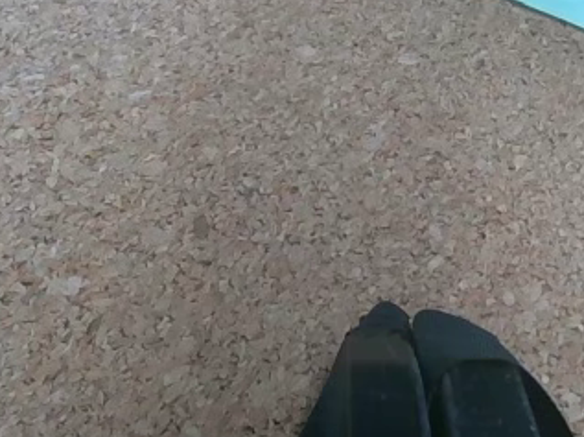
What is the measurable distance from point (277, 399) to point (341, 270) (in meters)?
0.02

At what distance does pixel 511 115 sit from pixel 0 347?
9.3 cm

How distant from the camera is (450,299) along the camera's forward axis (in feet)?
0.36

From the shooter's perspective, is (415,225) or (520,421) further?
(415,225)

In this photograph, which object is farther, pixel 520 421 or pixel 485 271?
pixel 485 271

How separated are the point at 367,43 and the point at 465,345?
0.241ft

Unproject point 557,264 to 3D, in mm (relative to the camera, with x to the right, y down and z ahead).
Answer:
(42, 7, 112)

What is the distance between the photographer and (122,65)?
13.7cm

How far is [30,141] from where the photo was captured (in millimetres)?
127

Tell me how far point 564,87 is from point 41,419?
0.348ft

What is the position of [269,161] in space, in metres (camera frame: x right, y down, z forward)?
(-0.003, -0.009, 0.124)

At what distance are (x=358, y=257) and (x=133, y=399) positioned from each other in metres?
0.04

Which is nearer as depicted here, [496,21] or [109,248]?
[109,248]

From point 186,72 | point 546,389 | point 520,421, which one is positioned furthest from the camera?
point 186,72

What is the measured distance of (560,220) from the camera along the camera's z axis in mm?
117

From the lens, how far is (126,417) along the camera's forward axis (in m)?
0.10

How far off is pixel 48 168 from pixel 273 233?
39 millimetres

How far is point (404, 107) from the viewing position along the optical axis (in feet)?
0.43

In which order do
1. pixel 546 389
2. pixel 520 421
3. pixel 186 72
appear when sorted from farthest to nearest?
pixel 186 72 → pixel 546 389 → pixel 520 421

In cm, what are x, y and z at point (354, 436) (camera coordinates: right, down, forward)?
(0.6, 2.0, 6.5)

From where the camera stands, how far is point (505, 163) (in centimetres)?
12.5

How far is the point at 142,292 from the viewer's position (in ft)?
0.36

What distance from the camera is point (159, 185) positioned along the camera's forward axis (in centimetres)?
12.1
